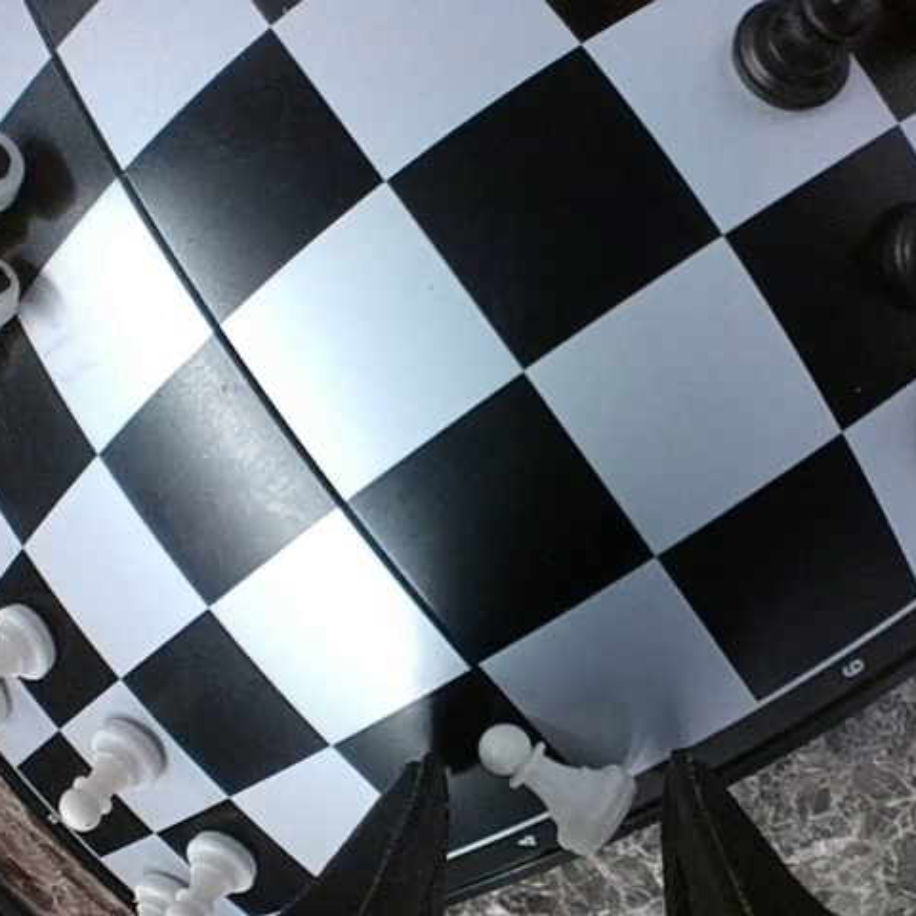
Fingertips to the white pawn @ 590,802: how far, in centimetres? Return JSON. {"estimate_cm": 0.6}
